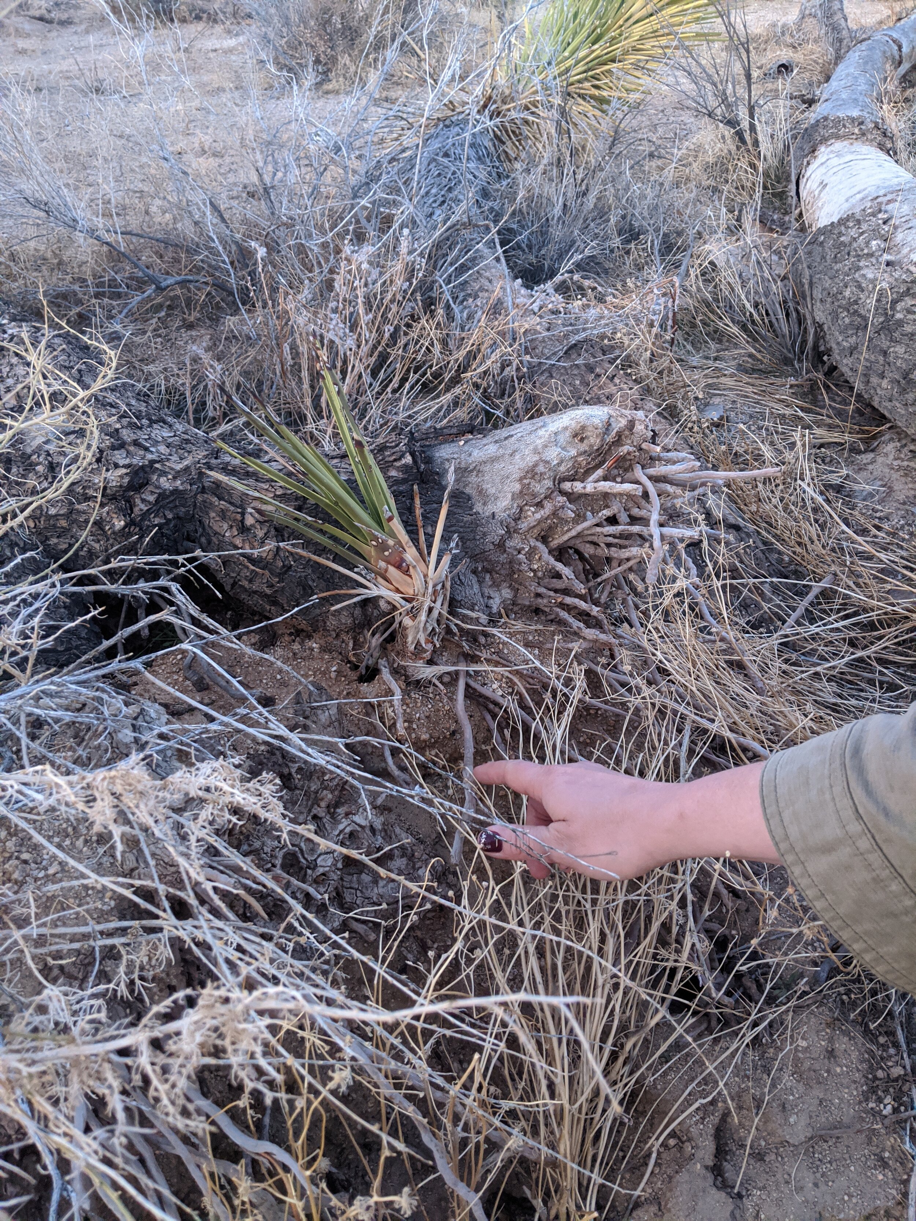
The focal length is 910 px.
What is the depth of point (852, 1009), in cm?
74.3
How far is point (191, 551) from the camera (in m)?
0.92
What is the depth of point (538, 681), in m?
0.89
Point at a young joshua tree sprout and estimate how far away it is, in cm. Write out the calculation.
Location: (355, 517)
Endpoints: (233, 395), (443, 624)
Size in the image = sqrt((443 - 233)^2 + (624 - 395)^2) = 311 px
Real size: about 28.0 cm
Depth = focal length * real size / size in the image = 910 * 28.0 / 311 = 81.9 cm
